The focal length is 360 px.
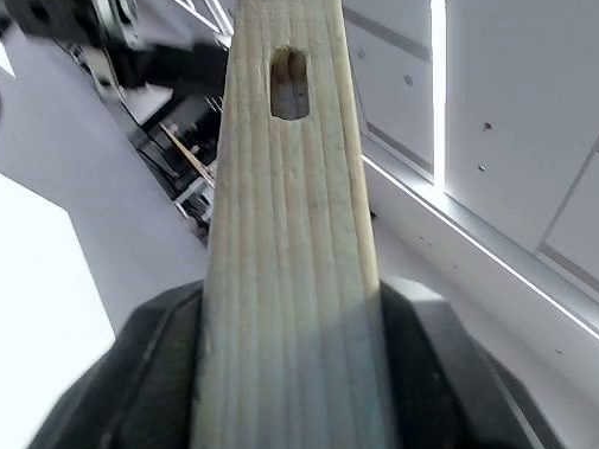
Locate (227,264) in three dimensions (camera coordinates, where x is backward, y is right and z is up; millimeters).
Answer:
(-85, -17, -10)

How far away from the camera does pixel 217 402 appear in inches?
2.77

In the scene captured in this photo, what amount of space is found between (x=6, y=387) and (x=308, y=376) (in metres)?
0.465

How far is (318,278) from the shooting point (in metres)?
0.082

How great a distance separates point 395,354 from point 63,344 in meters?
0.558

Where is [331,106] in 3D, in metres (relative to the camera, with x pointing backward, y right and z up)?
(-0.106, 0.009, 0.034)

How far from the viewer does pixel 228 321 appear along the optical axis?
77 millimetres

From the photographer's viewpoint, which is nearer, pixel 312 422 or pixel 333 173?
pixel 312 422

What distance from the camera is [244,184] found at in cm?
9.4

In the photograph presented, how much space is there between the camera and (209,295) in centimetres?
8.1

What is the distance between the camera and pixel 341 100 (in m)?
0.107

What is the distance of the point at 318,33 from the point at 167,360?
4.19 inches

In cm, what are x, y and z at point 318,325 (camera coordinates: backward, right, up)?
(-7.6, 0.4, -2.2)

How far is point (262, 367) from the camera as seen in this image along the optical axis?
7.3cm

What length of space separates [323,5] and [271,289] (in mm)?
101

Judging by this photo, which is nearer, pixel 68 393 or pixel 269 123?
pixel 68 393

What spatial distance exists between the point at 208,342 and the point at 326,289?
0.028 metres

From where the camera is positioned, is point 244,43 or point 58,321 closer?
point 244,43

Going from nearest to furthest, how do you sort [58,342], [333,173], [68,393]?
1. [68,393]
2. [333,173]
3. [58,342]

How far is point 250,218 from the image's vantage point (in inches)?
3.55

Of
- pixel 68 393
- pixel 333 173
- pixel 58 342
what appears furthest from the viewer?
pixel 58 342

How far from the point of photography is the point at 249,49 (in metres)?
0.117
